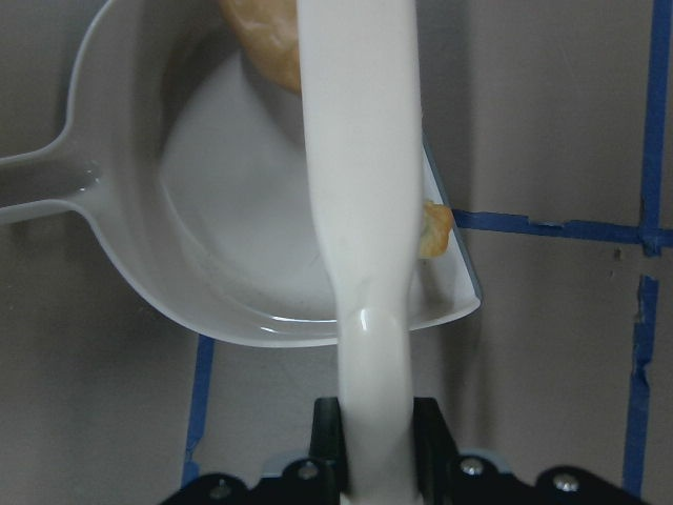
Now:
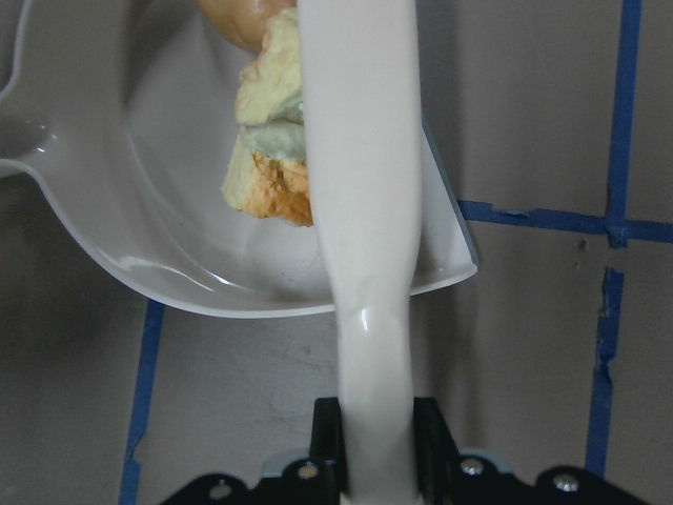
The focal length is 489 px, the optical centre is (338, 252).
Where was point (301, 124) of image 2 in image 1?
hidden
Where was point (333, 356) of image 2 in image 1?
hidden
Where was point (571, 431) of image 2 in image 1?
[609, 433]
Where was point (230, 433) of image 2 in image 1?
[282, 437]
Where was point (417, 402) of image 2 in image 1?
on the gripper
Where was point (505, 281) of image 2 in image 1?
[542, 290]
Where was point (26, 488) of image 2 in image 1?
[93, 489]
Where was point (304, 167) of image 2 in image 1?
hidden
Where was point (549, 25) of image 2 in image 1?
[580, 43]
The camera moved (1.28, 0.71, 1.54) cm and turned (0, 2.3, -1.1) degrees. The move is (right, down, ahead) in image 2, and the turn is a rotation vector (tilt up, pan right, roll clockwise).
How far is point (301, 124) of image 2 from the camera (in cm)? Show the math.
Match in image 1: hidden, so can't triangulate
Depth by eye ≈ 22.1 cm
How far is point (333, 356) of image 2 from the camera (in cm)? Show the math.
Match in image 1: hidden, so can't triangulate
Depth by eye ≈ 26.0 cm
